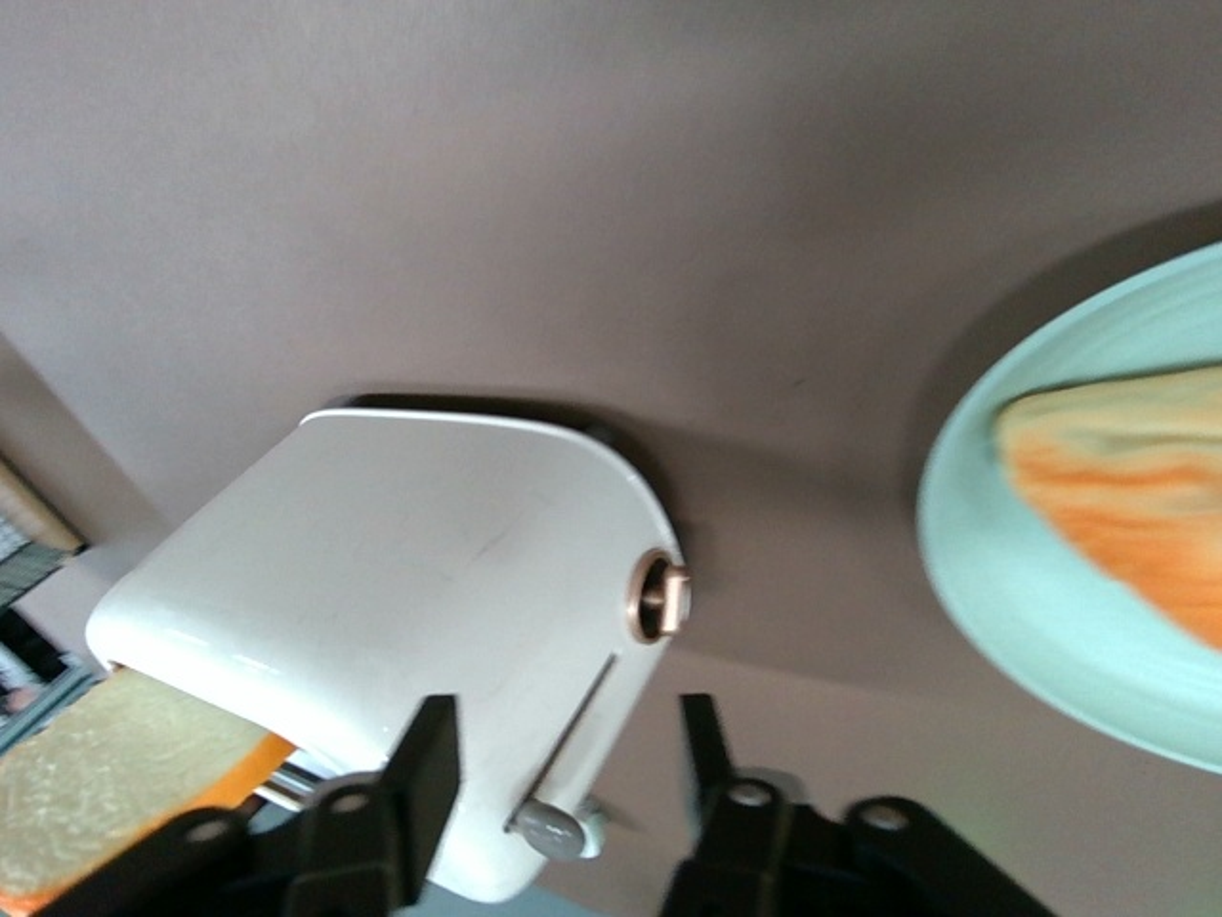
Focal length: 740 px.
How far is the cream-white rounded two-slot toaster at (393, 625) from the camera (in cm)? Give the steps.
True size ≈ 15.2 cm
Endpoints: (308, 754), (529, 421)
Size in pixels = √((529 - 308)² + (754 - 421)²) = 400 px
Distance from the camera = focal length · true size / size in pixels = 740 · 15.2 / 400 = 28.1 cm
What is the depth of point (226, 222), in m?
0.356
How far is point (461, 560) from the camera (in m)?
0.264
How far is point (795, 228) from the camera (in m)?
0.229
